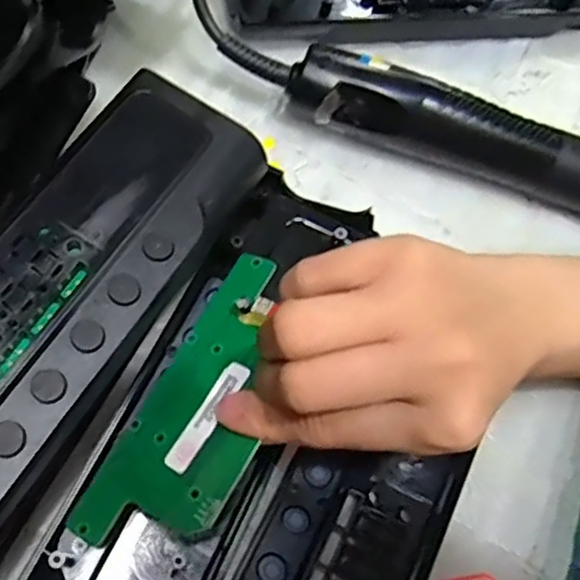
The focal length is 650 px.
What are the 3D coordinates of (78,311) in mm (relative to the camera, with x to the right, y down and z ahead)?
(-75, 8, 224)

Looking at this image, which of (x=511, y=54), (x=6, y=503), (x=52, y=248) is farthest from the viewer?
(x=511, y=54)

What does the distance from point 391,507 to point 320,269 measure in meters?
0.114

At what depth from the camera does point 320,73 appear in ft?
1.109

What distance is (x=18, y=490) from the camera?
20.2 centimetres

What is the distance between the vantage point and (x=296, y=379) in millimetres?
206

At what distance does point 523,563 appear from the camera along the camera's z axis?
0.952 ft

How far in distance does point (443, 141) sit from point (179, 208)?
0.163 meters

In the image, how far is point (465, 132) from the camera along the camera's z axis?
0.350 metres

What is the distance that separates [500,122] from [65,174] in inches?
8.68

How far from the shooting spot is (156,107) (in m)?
0.267

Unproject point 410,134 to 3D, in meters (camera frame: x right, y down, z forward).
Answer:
(0.060, -0.079, 0.350)

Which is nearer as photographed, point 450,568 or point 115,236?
point 115,236

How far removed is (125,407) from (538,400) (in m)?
0.191

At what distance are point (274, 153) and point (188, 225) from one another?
113 millimetres

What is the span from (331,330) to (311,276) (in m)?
0.031

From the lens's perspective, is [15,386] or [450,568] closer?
[15,386]

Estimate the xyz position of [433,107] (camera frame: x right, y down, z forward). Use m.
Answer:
(0.070, -0.091, 0.346)

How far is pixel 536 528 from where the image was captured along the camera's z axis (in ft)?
0.981

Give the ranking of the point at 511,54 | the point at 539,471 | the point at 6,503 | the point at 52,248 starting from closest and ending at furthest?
the point at 6,503 → the point at 52,248 → the point at 539,471 → the point at 511,54

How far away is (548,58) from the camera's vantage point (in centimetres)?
41.6

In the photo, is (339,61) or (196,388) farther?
(339,61)

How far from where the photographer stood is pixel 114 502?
24.3 cm
